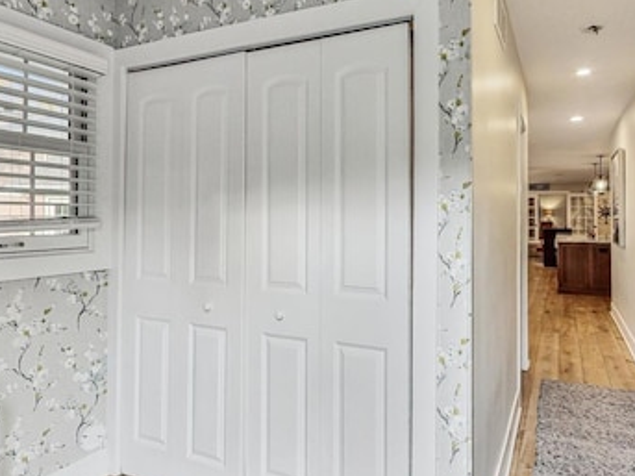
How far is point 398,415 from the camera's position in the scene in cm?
180

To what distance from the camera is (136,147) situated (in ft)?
8.23

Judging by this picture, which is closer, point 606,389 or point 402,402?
point 402,402

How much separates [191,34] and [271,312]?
1315 mm

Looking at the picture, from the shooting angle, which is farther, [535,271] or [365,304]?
[535,271]

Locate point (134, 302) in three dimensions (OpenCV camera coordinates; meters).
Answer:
(-0.91, 0.33, 2.48)

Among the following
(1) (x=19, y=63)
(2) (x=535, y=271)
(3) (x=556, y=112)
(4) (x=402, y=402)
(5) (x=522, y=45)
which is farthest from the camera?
(2) (x=535, y=271)

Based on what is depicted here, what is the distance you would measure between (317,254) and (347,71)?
28.2 inches

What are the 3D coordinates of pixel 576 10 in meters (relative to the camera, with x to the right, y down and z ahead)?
(1.43, -1.24, 2.80)

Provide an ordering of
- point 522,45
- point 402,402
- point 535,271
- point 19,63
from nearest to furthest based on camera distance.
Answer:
point 402,402
point 19,63
point 522,45
point 535,271

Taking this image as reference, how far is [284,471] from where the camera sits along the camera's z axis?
80.3 inches

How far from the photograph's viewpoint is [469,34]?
1730 mm

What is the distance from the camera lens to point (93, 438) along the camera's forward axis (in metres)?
2.44

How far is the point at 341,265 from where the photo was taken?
1.95 metres

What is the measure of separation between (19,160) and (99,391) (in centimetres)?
117

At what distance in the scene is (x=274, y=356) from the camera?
2089 mm

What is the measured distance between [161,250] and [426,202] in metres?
1.32

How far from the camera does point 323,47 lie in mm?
2013

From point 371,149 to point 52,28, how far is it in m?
1.59

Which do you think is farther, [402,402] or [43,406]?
[43,406]

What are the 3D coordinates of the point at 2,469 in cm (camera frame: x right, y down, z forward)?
(-133, 98, 206)

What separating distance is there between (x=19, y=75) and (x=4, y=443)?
5.11ft

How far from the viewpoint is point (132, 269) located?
2.50 metres
